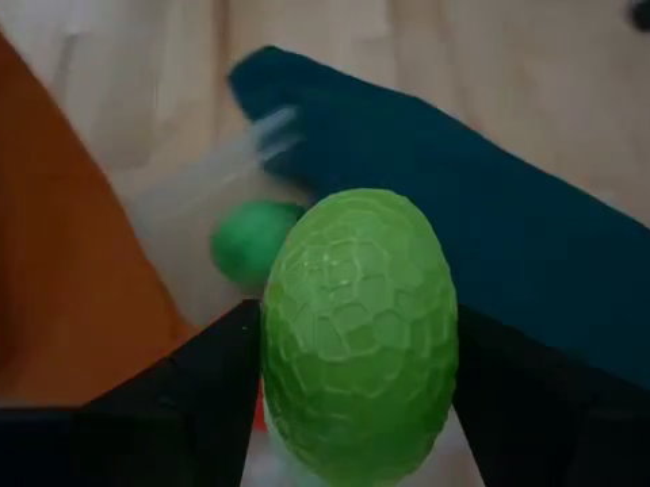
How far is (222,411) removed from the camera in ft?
0.237

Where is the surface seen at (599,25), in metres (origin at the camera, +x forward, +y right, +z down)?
(0.334, 0.205, -0.164)

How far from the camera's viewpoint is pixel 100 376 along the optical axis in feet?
0.531

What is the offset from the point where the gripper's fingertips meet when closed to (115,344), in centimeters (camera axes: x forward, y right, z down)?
(5.7, -8.8, 1.9)

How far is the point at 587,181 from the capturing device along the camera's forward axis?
10.83 inches

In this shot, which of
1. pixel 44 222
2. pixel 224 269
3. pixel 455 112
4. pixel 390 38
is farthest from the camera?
pixel 390 38

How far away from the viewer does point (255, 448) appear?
219 millimetres

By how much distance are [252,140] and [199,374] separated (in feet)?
0.585

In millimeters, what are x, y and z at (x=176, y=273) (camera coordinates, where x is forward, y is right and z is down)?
(264, -90, 19)

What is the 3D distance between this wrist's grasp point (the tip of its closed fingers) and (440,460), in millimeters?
143

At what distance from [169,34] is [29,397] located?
11.93 inches

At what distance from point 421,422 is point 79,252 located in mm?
157

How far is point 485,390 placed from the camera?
8.2cm

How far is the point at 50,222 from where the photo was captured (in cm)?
18.6

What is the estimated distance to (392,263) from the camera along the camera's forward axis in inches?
3.39

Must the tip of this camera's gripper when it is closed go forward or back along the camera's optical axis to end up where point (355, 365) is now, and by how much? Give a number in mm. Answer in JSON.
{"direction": "back", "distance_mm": 28}

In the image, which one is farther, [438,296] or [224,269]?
[224,269]

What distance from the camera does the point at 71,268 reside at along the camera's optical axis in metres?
0.178

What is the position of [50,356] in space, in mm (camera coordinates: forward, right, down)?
(167, -108, 44)

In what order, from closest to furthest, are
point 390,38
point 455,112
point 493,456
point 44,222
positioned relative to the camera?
point 493,456, point 44,222, point 455,112, point 390,38

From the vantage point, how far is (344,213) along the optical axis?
0.308ft

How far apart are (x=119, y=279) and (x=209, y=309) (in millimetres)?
81

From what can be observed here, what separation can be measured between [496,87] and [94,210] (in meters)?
0.272

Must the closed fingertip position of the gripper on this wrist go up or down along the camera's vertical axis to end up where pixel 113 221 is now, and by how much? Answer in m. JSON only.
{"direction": "up", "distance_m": 0.030}

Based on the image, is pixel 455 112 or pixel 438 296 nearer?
pixel 438 296

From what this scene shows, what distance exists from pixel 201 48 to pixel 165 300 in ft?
0.813

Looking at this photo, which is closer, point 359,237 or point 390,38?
point 359,237
